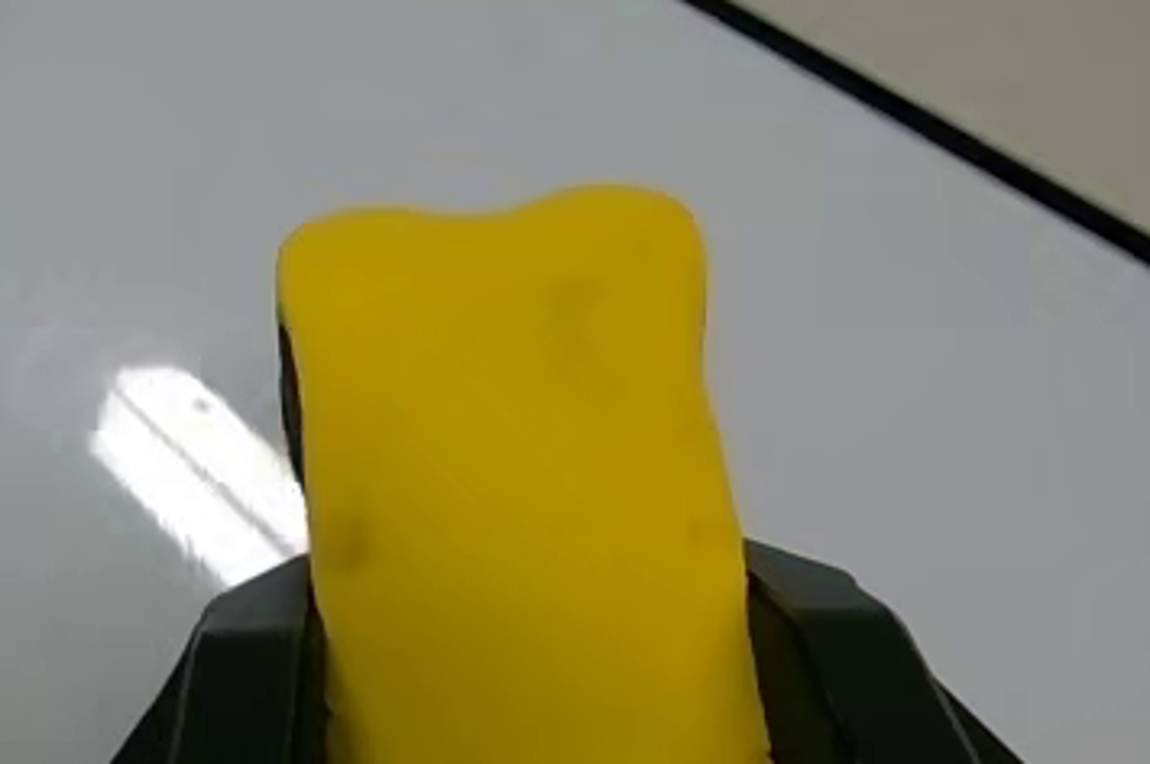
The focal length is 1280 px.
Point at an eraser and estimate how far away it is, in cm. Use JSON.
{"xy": [536, 678], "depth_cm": 8.1}
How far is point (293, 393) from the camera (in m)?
0.10
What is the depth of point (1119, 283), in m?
0.16
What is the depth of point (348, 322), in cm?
9.6
